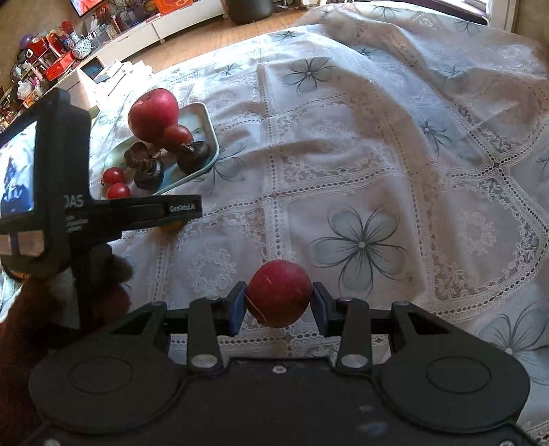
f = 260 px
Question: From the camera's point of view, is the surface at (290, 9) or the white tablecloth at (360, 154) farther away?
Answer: The more distant is the surface at (290, 9).

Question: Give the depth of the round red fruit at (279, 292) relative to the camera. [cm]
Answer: The depth is 12.3 cm.

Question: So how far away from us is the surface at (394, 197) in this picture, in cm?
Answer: About 19.8 cm.

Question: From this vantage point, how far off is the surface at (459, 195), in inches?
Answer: Somewhere near 7.5 in.

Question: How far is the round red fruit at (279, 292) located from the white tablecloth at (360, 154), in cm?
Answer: Roughly 16.7 cm in a straight line.

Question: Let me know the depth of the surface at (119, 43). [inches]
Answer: It's about 68.1 in away.

